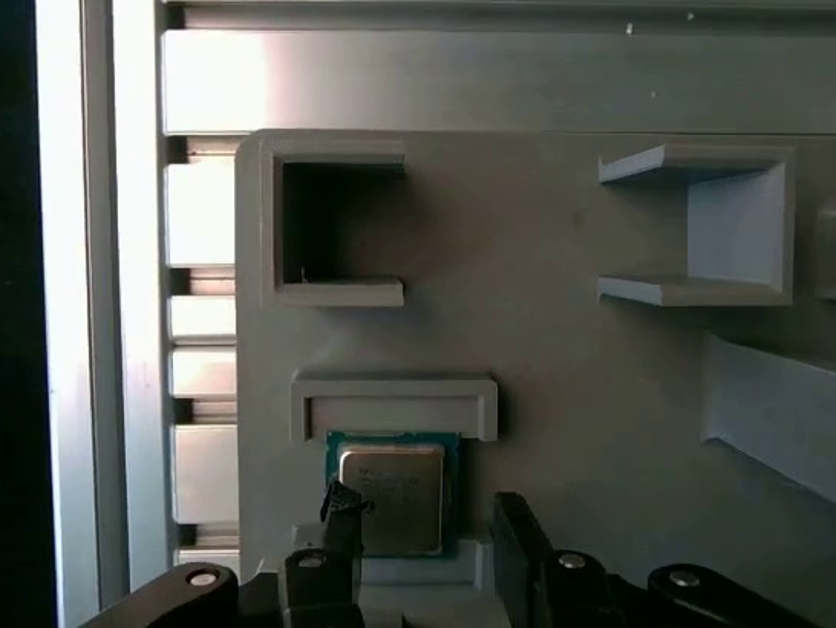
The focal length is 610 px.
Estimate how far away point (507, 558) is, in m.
0.13
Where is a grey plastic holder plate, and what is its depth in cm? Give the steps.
Pixel: (329, 402)
Edge pixels: (291, 405), (496, 405)
Size in the image = 496 − 291 = 205 px
True size ≈ 5.7 cm
Distance = focal length × true size / size in the image = 610 × 5.7 / 205 = 17.0 cm
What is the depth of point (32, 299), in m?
1.02
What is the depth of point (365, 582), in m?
0.18
